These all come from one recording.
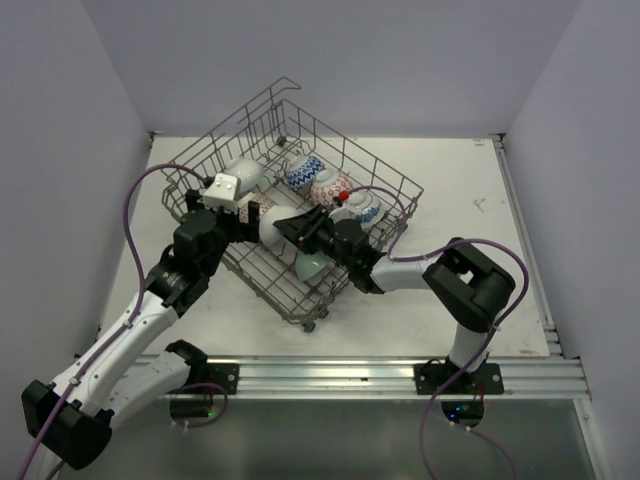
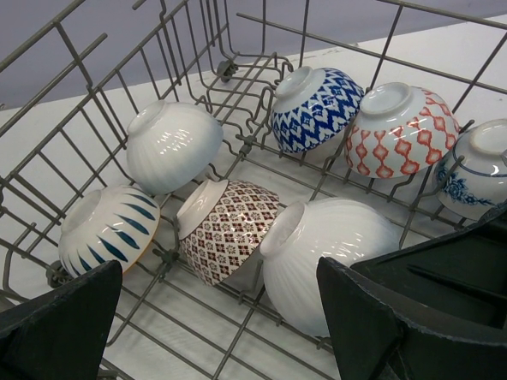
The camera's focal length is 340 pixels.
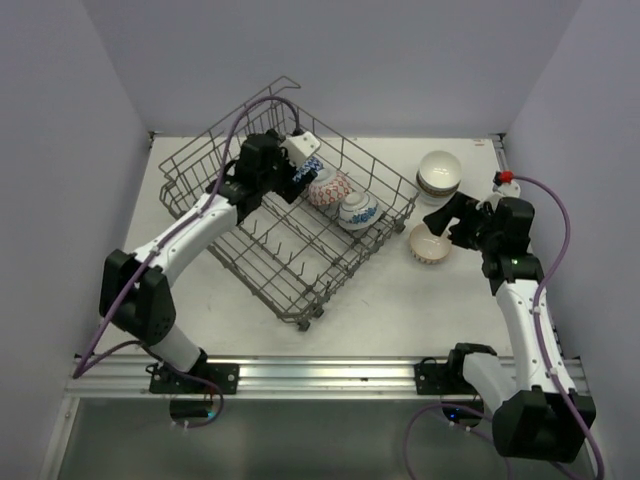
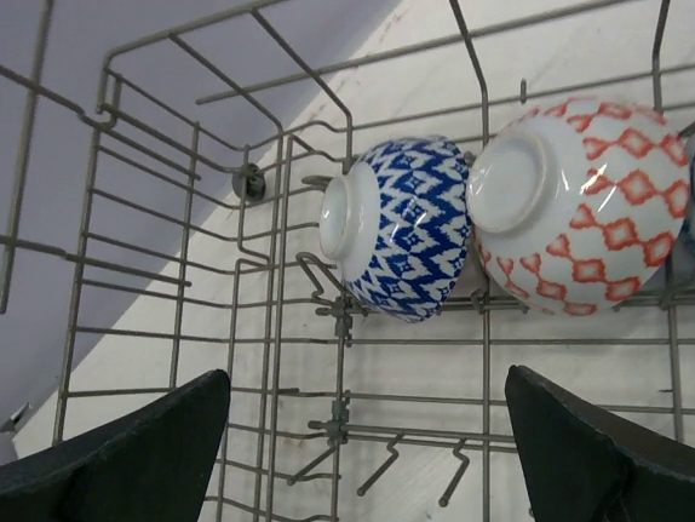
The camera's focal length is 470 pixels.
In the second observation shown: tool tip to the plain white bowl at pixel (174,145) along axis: 7.4 inches.
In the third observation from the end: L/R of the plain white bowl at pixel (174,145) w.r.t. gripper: Left.
